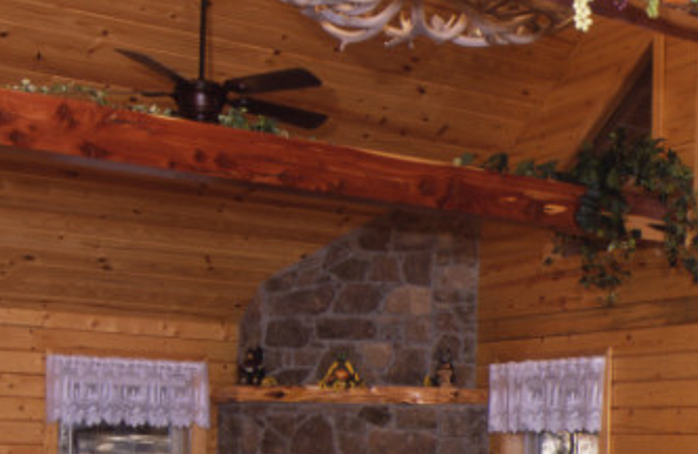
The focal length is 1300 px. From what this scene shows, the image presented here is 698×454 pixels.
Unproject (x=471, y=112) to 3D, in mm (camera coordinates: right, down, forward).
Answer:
(692, -640, 7334)

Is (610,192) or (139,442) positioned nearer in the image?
(610,192)

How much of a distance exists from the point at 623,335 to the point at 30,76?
316cm

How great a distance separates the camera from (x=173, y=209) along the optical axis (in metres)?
7.16

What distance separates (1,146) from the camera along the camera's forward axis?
503cm

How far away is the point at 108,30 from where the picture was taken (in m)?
6.14

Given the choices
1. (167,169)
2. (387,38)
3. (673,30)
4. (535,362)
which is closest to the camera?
(673,30)

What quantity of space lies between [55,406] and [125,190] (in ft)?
4.57

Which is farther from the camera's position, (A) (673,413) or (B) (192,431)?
(B) (192,431)

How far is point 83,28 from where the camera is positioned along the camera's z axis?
609cm

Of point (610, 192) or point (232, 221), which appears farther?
point (232, 221)

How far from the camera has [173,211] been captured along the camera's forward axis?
7.18 meters

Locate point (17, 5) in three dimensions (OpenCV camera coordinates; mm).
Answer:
(-1442, -965, 5885)

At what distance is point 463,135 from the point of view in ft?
24.5

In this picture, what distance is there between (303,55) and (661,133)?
1842 millimetres

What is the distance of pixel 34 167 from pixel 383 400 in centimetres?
231

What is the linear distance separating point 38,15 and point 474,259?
3029 mm

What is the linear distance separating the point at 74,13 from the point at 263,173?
1224mm

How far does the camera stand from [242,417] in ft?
25.5

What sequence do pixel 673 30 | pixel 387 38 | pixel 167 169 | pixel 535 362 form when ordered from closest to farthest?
pixel 673 30
pixel 387 38
pixel 167 169
pixel 535 362

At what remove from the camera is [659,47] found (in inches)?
262

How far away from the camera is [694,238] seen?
240 inches

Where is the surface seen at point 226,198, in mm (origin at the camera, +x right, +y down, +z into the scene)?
(-669, -152, 7225)
